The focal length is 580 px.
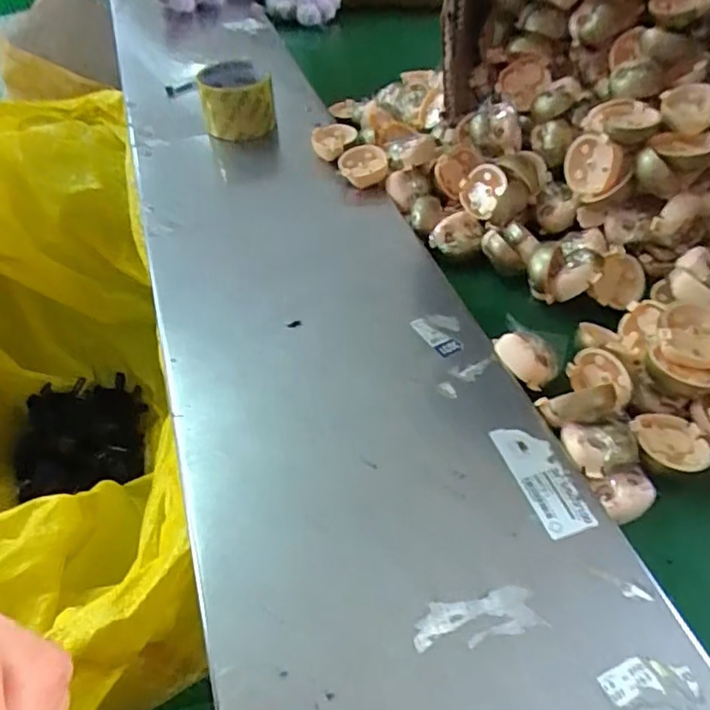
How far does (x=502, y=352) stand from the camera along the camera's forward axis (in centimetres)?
43.2

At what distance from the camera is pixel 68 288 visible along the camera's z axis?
0.825 m

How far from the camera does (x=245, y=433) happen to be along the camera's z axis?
39.0cm

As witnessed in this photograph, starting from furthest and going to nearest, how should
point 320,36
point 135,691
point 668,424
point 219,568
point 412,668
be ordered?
1. point 320,36
2. point 135,691
3. point 668,424
4. point 219,568
5. point 412,668

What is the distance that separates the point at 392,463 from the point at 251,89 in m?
0.441

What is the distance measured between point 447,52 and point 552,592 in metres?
0.482

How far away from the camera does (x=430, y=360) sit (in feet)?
1.401

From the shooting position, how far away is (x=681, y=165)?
46.6 centimetres

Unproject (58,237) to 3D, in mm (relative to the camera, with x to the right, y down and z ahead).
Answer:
(-412, -164, 801)

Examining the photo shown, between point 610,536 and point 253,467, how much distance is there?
0.219m

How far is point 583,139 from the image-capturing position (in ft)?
1.615

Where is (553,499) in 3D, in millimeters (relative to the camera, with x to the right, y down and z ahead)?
(121, 88, 352)

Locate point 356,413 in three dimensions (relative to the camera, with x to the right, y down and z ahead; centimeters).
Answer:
(0.1, 4.0, 38.8)

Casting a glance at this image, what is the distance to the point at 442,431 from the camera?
387 mm

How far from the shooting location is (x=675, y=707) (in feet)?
0.906

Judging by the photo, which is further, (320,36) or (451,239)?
(320,36)

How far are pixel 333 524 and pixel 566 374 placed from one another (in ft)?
0.693

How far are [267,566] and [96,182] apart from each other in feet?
2.209

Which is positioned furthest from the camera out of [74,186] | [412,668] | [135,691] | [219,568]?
[74,186]

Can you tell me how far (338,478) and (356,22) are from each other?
0.945 metres

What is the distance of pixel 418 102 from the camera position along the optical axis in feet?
2.274
